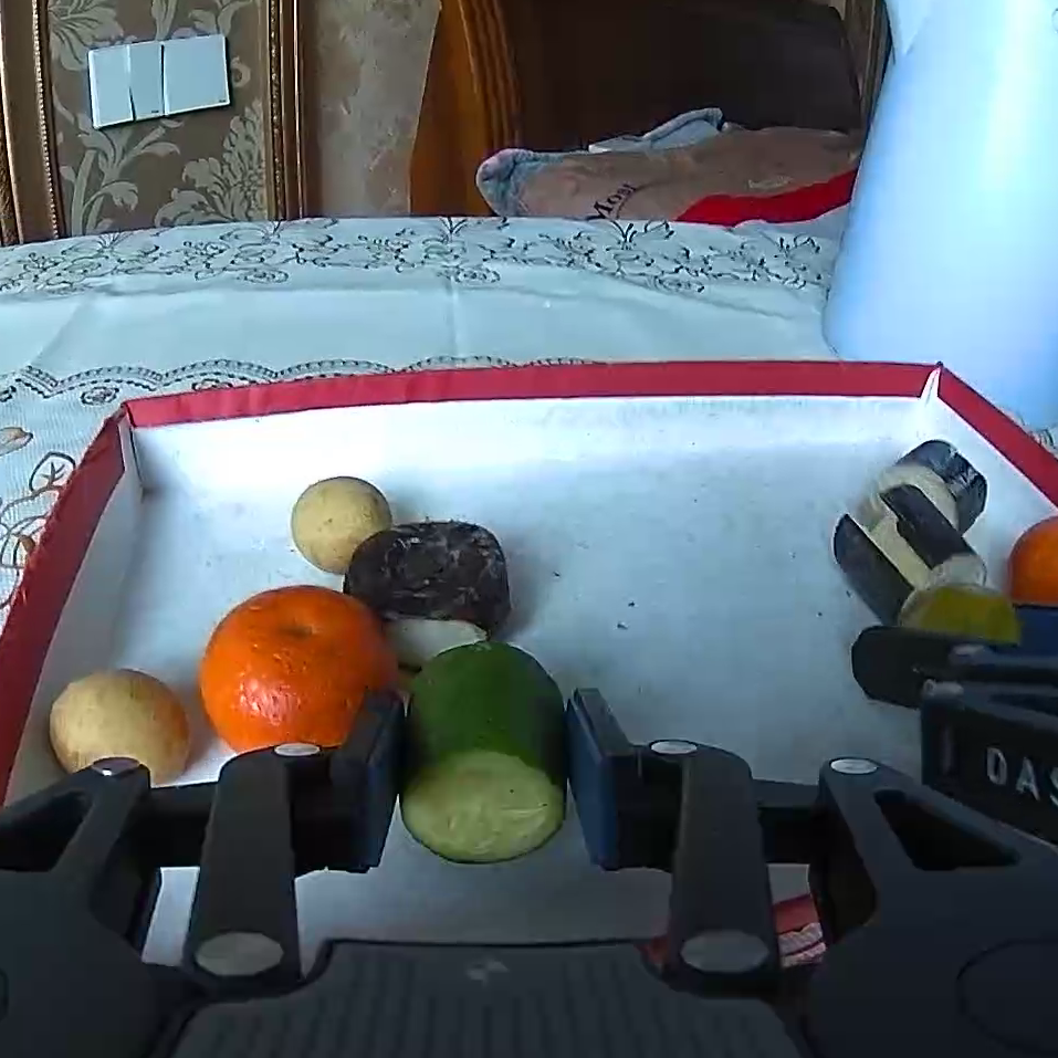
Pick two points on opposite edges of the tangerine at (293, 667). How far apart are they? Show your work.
Real span ≈ 4.2 cm
Edges: (199, 673), (394, 661)
Span in pixels = √((394 - 199)² + (673 - 661)²) = 195 px
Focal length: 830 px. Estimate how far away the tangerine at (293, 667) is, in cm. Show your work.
Distance from the camera = focal length × real span / span in pixels = 830 × 4.2 / 195 = 17.9 cm
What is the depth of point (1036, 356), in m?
0.333
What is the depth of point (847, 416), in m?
0.302
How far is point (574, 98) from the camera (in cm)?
119.7
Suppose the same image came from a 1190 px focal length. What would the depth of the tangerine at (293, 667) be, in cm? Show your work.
Distance from the camera = focal length × real span / span in pixels = 1190 × 4.2 / 195 = 25.6 cm
